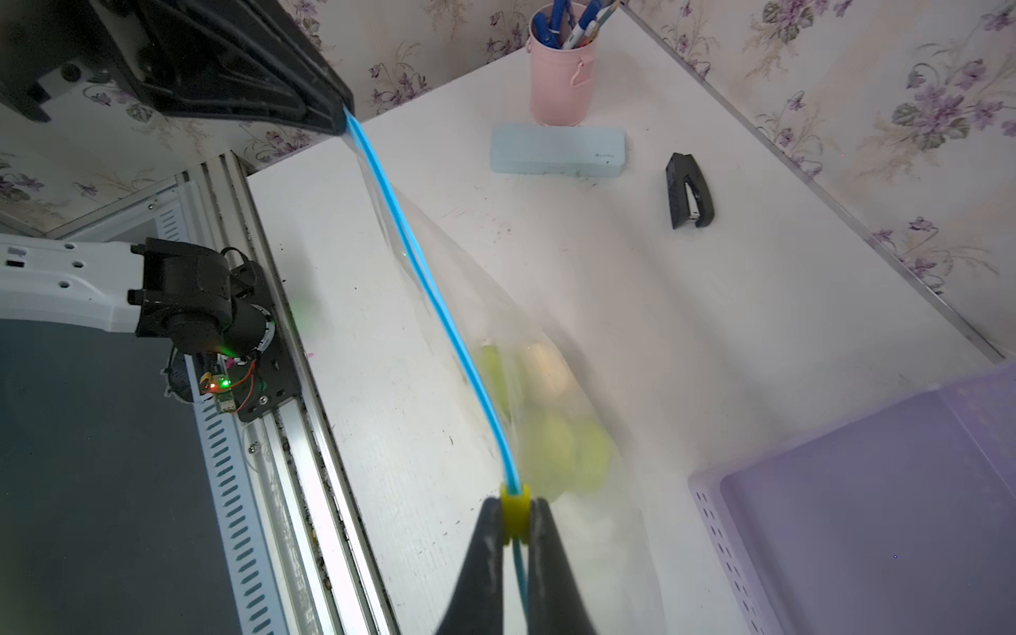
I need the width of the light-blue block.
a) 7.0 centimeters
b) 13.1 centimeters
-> a
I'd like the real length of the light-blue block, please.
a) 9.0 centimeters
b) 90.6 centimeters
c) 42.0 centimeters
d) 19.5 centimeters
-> d
